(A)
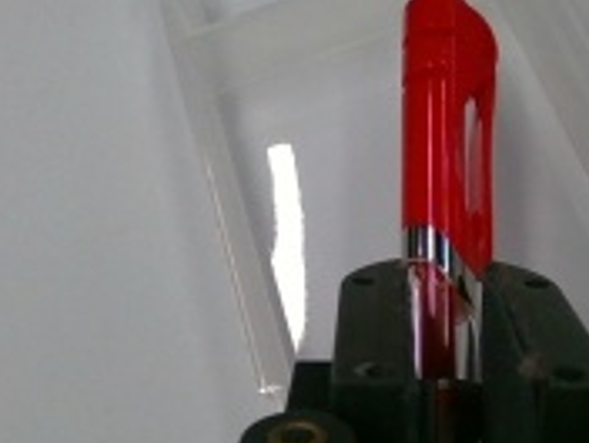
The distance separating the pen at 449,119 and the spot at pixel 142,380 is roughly 8.3 cm.
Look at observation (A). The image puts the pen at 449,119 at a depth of 9.5 cm.
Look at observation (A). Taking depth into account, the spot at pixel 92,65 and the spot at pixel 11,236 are 4.5 cm apart.
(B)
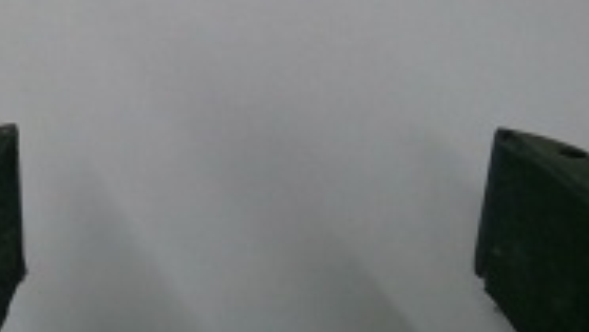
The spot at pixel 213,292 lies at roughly 12.4 cm from the camera.
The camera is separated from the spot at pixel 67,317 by 12.0 cm.
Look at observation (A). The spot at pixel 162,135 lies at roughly 16.7 cm from the camera.
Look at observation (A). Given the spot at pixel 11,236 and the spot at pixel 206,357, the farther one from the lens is the spot at pixel 11,236.
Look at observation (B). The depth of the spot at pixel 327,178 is 13.6 cm.
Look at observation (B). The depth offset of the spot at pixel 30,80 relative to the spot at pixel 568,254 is 5.9 cm.
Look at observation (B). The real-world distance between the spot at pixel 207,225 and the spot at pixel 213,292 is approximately 1.3 cm.
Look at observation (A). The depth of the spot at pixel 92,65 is 18.0 cm.
